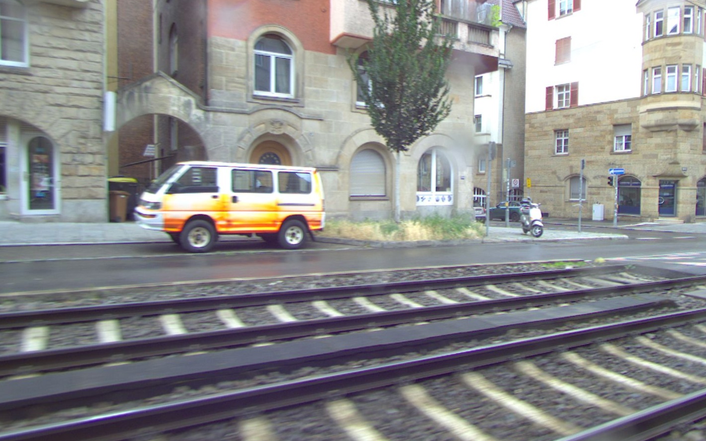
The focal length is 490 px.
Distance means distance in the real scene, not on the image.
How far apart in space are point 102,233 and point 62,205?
2.47 meters

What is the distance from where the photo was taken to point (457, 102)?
20016 millimetres

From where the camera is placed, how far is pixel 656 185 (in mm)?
34509

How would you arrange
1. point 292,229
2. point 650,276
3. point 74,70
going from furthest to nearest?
point 74,70
point 292,229
point 650,276

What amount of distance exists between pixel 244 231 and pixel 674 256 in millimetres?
10128

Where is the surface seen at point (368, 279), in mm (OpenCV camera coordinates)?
(253, 927, 8098)

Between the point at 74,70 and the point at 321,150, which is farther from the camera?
the point at 321,150

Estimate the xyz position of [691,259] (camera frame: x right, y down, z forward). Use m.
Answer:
(7.60, 0.84, 10.76)

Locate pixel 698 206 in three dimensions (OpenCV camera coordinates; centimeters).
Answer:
(2256, -87, 3115)

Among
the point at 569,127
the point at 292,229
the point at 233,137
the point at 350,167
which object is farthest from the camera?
the point at 569,127

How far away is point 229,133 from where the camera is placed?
51.0 feet

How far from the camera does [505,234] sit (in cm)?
1565

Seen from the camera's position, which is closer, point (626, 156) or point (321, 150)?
point (321, 150)

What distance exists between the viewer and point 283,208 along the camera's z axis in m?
11.7

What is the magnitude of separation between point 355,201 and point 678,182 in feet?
74.4

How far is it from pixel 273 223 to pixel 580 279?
6721 millimetres

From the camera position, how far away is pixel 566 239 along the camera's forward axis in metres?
15.4

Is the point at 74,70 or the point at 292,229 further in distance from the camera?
the point at 74,70

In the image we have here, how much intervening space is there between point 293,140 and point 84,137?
245 inches

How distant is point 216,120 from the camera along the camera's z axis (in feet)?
50.3

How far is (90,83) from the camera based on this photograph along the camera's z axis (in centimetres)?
1355

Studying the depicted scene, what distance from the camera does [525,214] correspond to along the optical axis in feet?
56.3

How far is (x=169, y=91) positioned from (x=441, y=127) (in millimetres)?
10432
